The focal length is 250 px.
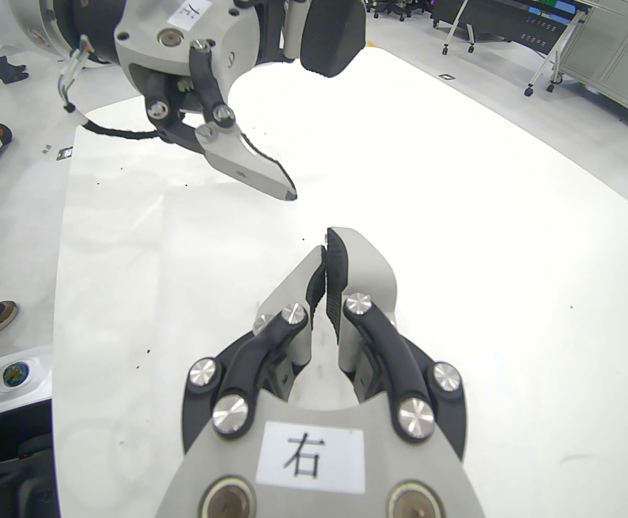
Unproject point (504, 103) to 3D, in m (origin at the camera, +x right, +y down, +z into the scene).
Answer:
(1.553, -1.254, 1.869)

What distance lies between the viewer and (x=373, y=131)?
0.333 meters

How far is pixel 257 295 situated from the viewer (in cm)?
20.8

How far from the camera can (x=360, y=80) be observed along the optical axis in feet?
1.375

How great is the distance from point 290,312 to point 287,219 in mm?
177

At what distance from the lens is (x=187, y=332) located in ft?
0.638

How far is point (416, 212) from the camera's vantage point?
252 millimetres

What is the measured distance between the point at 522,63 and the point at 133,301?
3826 millimetres

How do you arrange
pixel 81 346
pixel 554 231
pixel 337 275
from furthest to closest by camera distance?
pixel 554 231 → pixel 81 346 → pixel 337 275

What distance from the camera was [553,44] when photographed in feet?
6.101

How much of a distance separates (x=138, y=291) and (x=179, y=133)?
0.513ft

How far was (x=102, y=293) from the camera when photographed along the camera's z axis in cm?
21.5

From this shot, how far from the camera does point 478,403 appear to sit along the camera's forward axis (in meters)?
0.163

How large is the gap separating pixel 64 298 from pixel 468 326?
1.120 ft

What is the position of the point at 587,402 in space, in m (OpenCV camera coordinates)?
(0.188, 0.099, 0.159)

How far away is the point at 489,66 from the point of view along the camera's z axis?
90.32 inches

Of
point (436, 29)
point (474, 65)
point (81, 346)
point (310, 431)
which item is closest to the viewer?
point (310, 431)

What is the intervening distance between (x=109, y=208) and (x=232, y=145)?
24.6 centimetres

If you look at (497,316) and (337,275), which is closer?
(337,275)

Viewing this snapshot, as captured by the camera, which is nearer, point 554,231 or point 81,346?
point 81,346

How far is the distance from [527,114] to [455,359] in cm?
251.9

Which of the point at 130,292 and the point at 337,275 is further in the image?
the point at 130,292

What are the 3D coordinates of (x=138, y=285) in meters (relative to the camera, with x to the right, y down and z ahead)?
(-0.152, 0.023, 0.218)
